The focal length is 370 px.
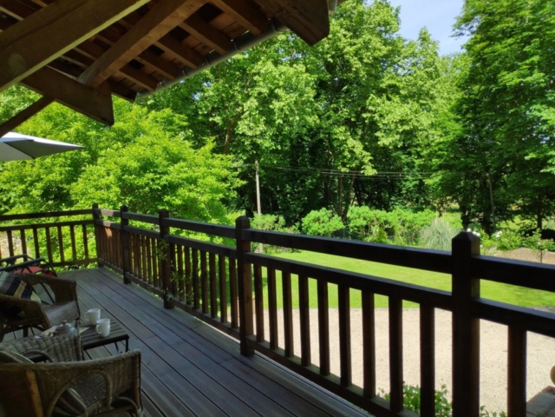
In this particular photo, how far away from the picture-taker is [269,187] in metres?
19.9

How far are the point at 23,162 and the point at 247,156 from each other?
8275mm

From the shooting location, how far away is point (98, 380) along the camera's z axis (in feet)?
6.01

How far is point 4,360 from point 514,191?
15257 mm

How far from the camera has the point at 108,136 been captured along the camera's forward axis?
30.9ft

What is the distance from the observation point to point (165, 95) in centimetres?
1391

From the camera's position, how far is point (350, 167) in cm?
1866

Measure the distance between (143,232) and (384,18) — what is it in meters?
16.7

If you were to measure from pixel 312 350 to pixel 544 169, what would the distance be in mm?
10199

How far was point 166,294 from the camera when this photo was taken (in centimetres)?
386

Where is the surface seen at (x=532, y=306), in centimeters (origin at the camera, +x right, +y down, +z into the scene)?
(561, 214, 820)

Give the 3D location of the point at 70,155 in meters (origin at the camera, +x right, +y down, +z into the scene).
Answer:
(-5.20, -1.34, 9.38)

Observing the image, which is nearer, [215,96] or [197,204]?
[197,204]

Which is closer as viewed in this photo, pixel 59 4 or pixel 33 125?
pixel 59 4

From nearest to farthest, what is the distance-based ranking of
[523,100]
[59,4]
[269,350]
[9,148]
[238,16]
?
[59,4], [238,16], [269,350], [9,148], [523,100]

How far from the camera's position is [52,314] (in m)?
2.72

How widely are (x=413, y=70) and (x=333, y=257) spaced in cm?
1039

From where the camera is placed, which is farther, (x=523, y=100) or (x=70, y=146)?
(x=523, y=100)

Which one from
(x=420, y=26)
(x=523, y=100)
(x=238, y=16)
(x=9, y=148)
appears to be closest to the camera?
(x=238, y=16)

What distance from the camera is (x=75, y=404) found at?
1591mm

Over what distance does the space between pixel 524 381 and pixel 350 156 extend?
55.4 feet

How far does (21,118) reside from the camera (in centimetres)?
347

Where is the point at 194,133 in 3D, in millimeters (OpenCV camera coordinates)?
(-3382, -3064, 15242)
